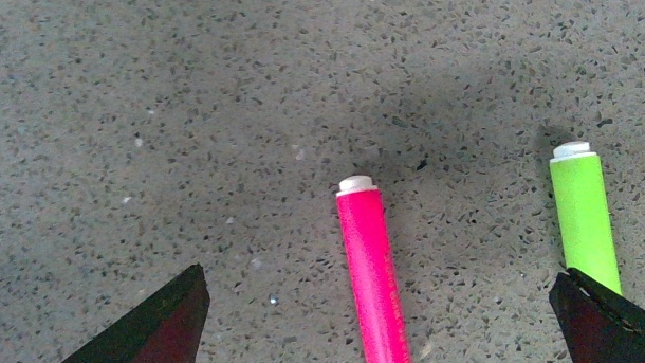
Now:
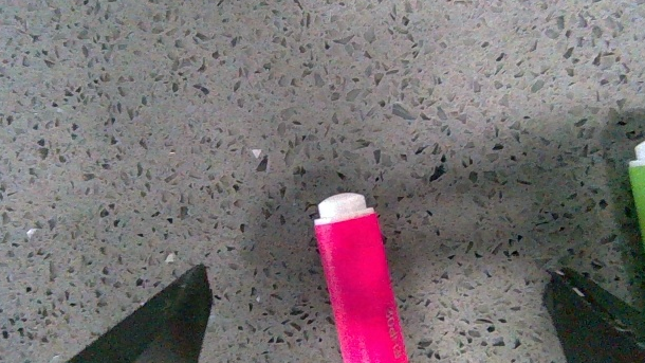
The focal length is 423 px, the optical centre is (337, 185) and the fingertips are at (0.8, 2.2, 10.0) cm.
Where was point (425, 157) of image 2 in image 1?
[413, 153]
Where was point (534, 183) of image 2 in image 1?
[487, 173]
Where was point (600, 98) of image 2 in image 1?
[533, 117]
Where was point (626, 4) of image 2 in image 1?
[551, 55]
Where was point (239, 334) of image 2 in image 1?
[278, 276]
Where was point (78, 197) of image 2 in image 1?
[163, 175]
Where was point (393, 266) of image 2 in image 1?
[390, 229]
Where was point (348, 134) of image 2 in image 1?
[360, 136]
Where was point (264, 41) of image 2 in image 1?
[304, 69]
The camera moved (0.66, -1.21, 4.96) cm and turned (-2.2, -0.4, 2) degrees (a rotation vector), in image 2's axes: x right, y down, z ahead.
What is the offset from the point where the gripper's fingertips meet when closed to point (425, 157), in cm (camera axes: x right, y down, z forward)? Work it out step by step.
Same point in image 1: (413, 153)
Lens distortion: small
Corrected for the turn = (413, 153) rotated by (2.2, 0.4, -2) degrees = (415, 134)
Parallax in y = 134 - 157 = -23 px
Pixels from centre = 134 - 185 = -51 px
Depth = (focal length * move down - pixels from centre * move ahead) / parallax = (423 * (-1.21) - (-51) * 4.96) / (-23) = (-511.83 - (-252.96)) / (-23) = -258.87 / (-23) = 11.3 cm
Right of the camera = (x - centre x) * depth / focal length = (425 - 337) * 11.3 / 423 = 2.4 cm
Down from the camera = (y - centre y) * depth / focal length = (157 - 185) * 11.3 / 423 = -0.7 cm
From the fingertips = (right, down, depth) - fingertips = (2.4, -0.7, 11.3) - (0.8, 2.2, 10.0) = (1.6, -2.9, 1.3) cm
Between the fingers? no
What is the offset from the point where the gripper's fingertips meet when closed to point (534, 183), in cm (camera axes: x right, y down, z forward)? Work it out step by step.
Same point in image 1: (487, 173)
Lens distortion: small
Corrected for the turn = (487, 173) rotated by (2.2, 0.4, -2) degrees = (490, 151)
Parallax in x = 490 - 534 = -44 px
Pixels from centre = 490 - 337 = 153 px
Depth = (focal length * move right - pixels from centre * move ahead) / parallax = (423 * 0.66 - 153 * 4.96) / (-44) = (279.18 - 758.88) / (-44) = -479.7 / (-44) = 10.9 cm
Right of the camera = (x - centre x) * depth / focal length = (534 - 337) * 10.9 / 423 = 5.1 cm
Down from the camera = (y - centre y) * depth / focal length = (183 - 185) * 10.9 / 423 = -0.1 cm
From the fingertips = (right, down, depth) - fingertips = (5.1, -0.1, 10.9) - (0.8, 2.2, 10.0) = (4.3, -2.3, 0.9) cm
Between the fingers? no
